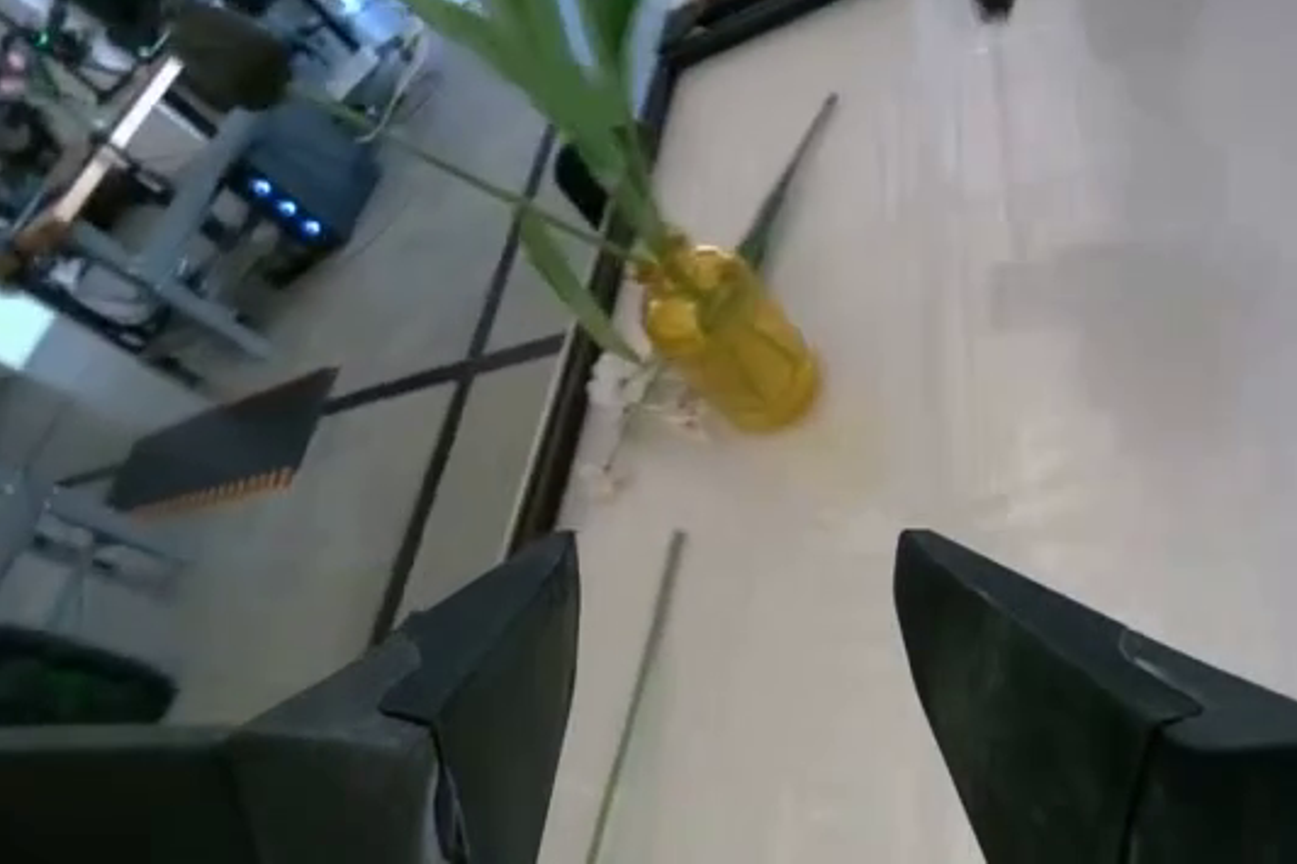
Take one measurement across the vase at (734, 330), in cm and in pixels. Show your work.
True span ~ 6.2 cm
Edges: (678, 372), (774, 302)
Span in the image = sqrt((774 - 678)**2 + (372 - 302)**2) = 119 px
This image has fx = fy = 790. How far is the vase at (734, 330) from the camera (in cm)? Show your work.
Distance = focal length * true span / span in the image = 790 * 6.2 / 119 = 41.2 cm
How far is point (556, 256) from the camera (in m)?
0.381
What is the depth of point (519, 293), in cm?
234.2
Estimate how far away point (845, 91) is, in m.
0.580
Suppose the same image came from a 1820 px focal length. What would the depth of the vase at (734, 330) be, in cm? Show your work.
Distance = focal length * true span / span in the image = 1820 * 6.2 / 119 = 94.8 cm
